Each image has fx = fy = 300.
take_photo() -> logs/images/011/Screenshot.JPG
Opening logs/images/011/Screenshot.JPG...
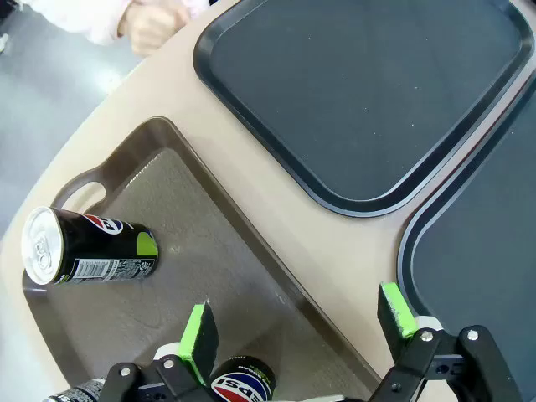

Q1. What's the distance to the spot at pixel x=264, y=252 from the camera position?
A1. 0.243 meters.

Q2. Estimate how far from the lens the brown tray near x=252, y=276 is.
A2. 0.247 meters.

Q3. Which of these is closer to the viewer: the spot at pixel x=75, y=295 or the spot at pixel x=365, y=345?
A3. The spot at pixel x=365, y=345.

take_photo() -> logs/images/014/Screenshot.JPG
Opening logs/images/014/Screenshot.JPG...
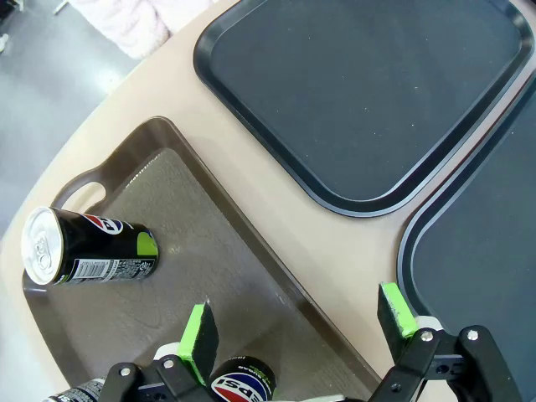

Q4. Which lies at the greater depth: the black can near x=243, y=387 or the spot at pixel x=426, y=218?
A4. The spot at pixel x=426, y=218.

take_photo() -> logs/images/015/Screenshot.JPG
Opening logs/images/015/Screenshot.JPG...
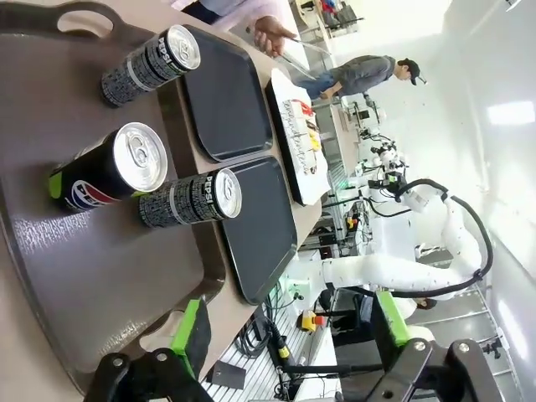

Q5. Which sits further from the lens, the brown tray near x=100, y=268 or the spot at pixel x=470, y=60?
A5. The spot at pixel x=470, y=60.

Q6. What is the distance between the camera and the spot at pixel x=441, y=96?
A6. 3.504 meters.

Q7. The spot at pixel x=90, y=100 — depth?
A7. 0.275 meters.

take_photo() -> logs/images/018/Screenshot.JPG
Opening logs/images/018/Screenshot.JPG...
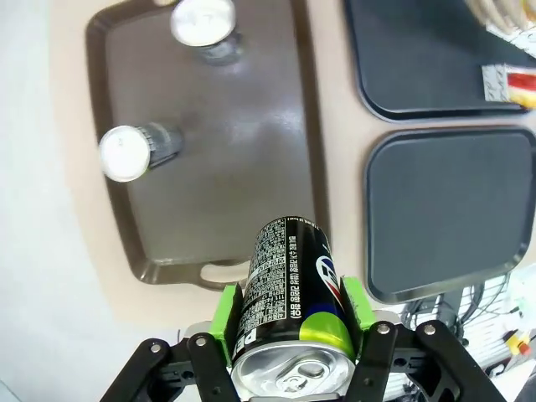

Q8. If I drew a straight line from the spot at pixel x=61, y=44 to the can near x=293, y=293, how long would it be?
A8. 0.462 meters.

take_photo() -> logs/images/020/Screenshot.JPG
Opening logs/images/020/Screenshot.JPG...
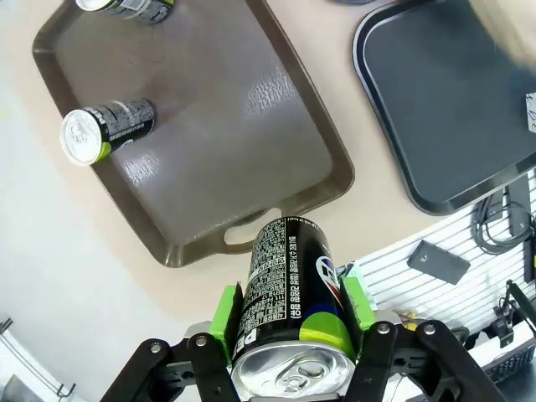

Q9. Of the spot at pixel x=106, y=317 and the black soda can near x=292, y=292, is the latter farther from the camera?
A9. No.

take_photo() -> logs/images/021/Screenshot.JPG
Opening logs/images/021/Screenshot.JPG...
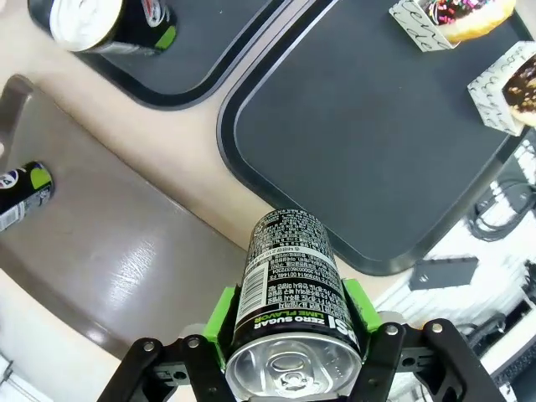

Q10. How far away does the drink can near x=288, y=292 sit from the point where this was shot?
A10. 0.108 meters.

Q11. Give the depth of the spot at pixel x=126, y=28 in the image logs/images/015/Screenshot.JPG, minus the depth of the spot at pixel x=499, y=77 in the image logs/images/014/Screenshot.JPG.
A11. 0.081 meters.

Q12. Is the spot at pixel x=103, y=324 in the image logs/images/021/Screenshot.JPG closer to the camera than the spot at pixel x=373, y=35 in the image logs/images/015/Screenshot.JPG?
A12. Yes.

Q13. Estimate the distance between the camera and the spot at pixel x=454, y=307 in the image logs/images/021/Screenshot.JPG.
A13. 0.576 meters.

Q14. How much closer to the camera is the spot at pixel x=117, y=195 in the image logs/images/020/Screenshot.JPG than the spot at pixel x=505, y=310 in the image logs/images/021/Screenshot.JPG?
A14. 0.233 meters.

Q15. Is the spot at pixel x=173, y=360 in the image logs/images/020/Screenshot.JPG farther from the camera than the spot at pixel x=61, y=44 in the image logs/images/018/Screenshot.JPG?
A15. No.

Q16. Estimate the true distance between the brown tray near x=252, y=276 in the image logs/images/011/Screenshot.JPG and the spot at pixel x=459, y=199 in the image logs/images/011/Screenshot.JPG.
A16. 0.188 meters.

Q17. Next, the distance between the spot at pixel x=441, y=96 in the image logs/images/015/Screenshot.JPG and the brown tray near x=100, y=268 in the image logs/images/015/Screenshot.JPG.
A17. 4.409 meters.

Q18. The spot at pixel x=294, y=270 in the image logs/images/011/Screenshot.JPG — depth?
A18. 0.245 meters.

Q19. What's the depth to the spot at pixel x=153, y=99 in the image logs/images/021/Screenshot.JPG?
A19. 0.248 meters.

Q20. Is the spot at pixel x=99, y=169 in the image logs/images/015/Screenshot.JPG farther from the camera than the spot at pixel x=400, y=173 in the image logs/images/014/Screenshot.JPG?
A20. No.

